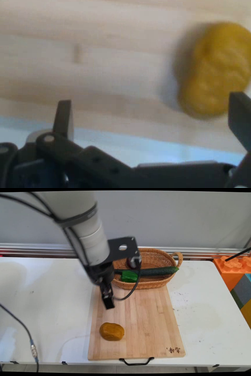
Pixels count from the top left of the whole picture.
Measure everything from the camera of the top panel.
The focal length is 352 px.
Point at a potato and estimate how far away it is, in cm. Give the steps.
Location: (219, 69)
Edge pixels: (198, 118), (239, 24)
Size in pixels = √((239 - 198)² + (118 - 24)²) = 103 px
Physical size ≈ 9.0 cm
Distance from the camera = focal length · physical size / size in pixels = 352 · 9.0 / 103 = 30.8 cm
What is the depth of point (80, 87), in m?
0.37
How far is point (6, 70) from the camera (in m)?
0.38
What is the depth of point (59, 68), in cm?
36.8
